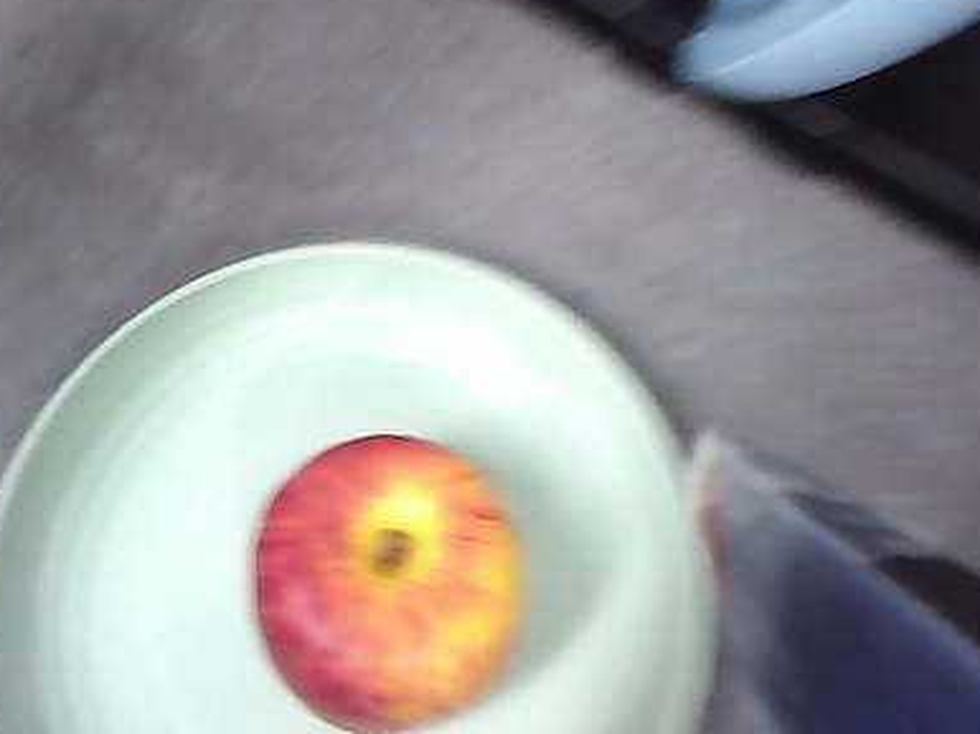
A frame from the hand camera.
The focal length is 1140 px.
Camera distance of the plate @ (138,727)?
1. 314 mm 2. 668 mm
1. 314 mm
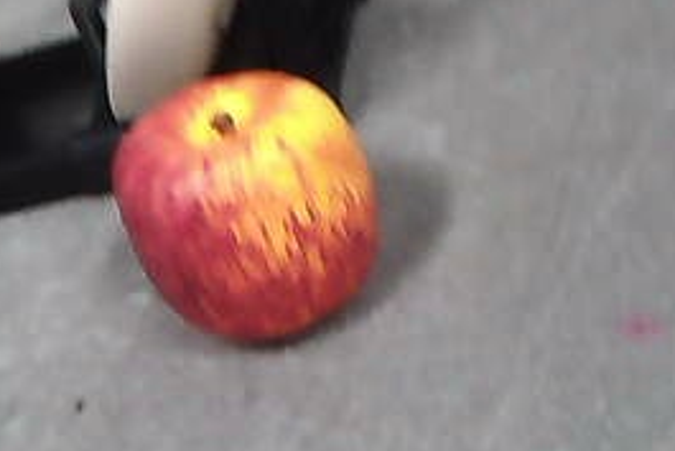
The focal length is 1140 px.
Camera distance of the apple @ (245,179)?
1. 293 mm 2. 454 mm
1. 293 mm
